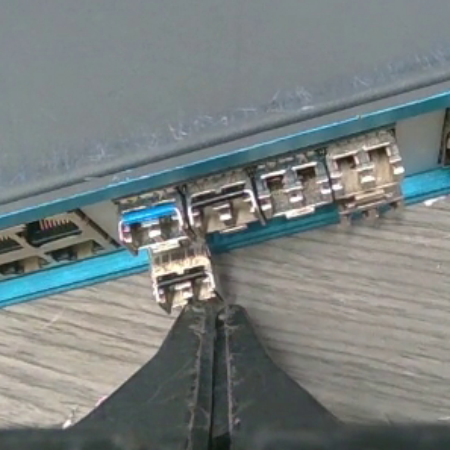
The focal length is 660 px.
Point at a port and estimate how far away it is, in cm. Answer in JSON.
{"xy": [362, 158], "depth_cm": 12.5}
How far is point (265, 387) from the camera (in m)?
0.09
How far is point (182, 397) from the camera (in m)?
0.09
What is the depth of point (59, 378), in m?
0.16
